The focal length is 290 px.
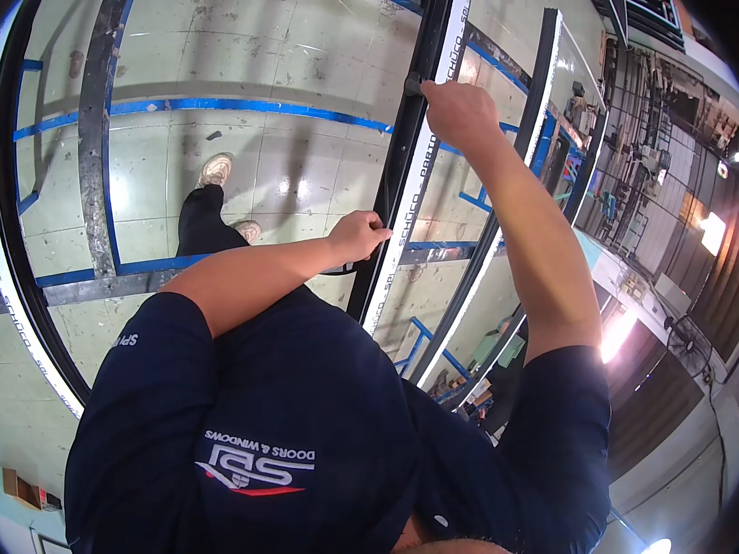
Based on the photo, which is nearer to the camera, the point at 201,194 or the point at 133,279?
the point at 133,279

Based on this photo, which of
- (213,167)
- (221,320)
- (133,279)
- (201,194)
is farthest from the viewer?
(213,167)

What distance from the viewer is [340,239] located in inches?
16.66

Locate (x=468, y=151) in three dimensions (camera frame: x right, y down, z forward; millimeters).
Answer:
(121, -151, 305)

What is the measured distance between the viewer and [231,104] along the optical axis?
2.440 feet

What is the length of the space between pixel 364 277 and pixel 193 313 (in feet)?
1.375

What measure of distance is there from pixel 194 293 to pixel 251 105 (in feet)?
2.818

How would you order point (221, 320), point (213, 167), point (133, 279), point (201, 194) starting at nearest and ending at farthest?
point (221, 320) → point (133, 279) → point (201, 194) → point (213, 167)

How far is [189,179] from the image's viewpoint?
96.6cm

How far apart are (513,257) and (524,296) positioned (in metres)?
0.046

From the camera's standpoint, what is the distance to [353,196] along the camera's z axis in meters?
1.497

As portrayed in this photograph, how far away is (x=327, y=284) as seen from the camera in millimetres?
1764

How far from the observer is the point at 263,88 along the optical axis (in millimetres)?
916

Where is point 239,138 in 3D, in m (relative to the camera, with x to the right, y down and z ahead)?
(-0.532, -0.586, 0.992)

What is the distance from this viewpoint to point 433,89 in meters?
0.311

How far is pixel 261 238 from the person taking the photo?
1.310 m

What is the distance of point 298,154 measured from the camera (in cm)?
119.8

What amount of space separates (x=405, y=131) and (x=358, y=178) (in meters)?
1.019

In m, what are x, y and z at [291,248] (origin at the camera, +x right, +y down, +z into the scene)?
(-0.100, -0.037, 0.355)

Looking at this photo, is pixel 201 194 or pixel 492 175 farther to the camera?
pixel 201 194

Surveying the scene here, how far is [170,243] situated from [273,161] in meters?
0.606

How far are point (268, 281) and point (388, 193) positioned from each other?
0.983 ft
